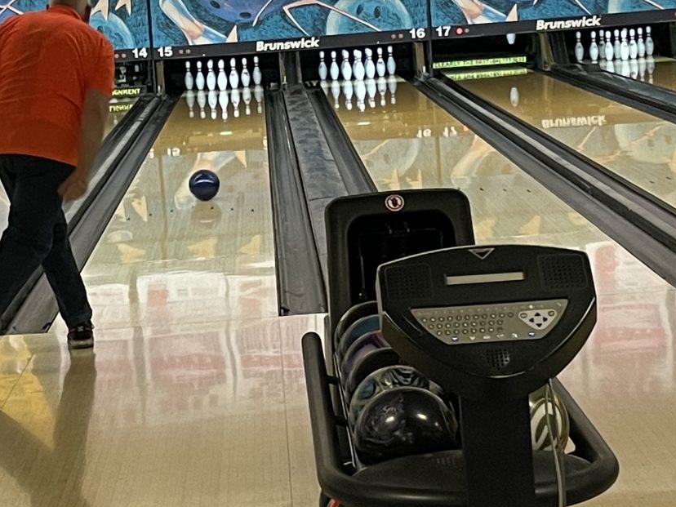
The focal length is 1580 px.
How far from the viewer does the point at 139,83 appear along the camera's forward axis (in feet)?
45.6

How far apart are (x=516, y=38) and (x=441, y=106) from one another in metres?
3.33

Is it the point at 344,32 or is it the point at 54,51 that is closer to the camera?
the point at 54,51

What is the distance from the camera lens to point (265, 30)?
42.5 ft

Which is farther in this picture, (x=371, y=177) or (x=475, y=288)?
(x=371, y=177)

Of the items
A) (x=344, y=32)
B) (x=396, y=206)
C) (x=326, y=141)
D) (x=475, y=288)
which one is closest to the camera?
(x=475, y=288)

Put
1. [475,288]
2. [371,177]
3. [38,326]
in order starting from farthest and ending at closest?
[371,177], [38,326], [475,288]

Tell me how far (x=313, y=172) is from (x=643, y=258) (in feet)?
10.1

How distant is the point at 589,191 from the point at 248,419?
369 cm

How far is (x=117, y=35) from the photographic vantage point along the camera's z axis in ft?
42.2

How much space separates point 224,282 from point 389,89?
7.29 m

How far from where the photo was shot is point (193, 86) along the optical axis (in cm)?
1390

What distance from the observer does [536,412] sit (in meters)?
2.45

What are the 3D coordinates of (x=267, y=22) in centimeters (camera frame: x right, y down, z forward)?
(-58, -190, 1296)

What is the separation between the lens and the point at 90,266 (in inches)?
253

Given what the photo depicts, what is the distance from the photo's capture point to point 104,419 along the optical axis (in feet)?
13.9

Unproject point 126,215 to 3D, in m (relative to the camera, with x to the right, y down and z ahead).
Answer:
(-1.03, -0.19, 7.62)

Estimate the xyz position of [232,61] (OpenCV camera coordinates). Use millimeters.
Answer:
(-943, -1716, 14049)

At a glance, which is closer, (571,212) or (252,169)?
(571,212)

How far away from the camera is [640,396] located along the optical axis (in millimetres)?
4159

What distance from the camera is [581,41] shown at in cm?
1444

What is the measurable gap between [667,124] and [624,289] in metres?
4.64

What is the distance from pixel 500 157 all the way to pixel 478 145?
52cm
